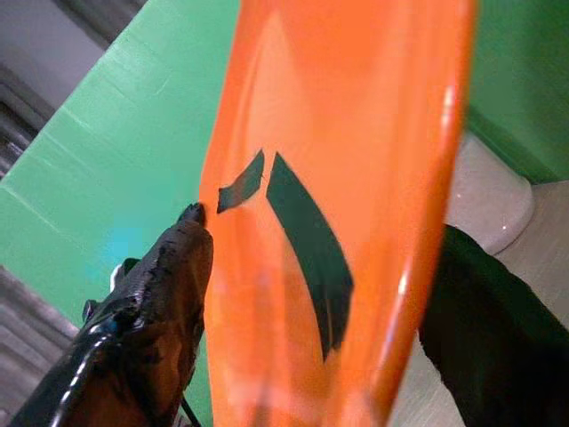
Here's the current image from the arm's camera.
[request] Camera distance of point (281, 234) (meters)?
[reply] I'd say 0.137 meters.
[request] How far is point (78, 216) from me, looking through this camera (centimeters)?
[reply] Close to 44.5 centimeters.
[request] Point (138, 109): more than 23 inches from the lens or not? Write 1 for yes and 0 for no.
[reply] 0
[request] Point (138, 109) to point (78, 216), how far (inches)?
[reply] Somewhere around 6.0 inches.
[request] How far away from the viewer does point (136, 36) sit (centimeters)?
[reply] 44.9 centimeters or so.
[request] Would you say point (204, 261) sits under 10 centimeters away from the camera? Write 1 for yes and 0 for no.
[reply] 1
